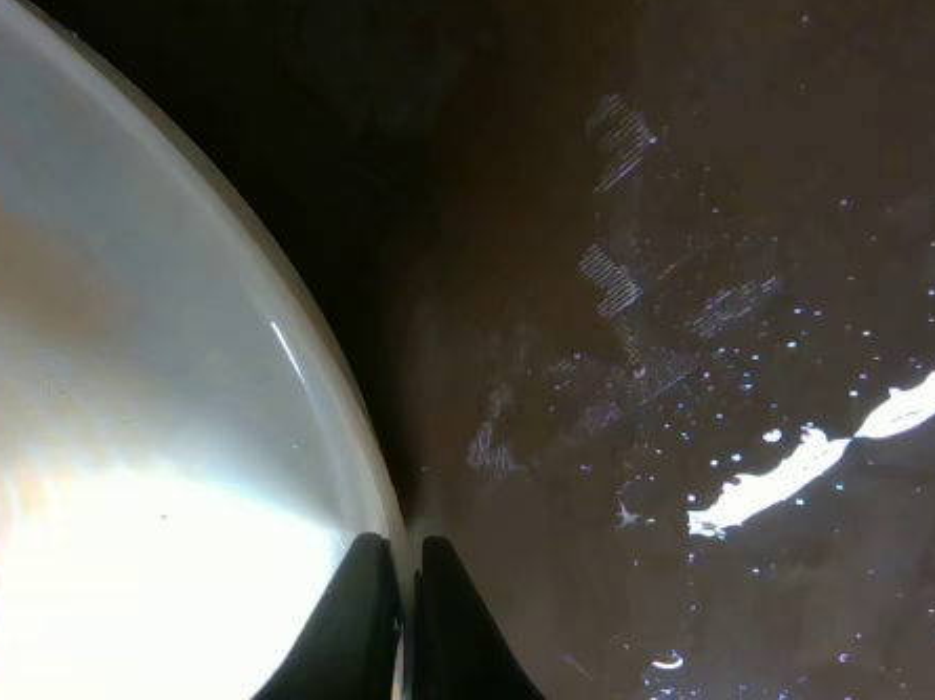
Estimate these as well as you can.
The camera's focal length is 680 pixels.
### In which horizontal direction in the image should the gripper be moved to increase its clearance from the brown tray near (828, 448)?
left

### Judging by the camera view, is the wet tray near (744, 259) farther away than 0.091 metres from the gripper's fingertips, straight-line? Answer yes or no.
no

### Which way does the brown tray near (828, 448) have to go in the picture to reach the wet tray near (744, 259)? Up or down?
up

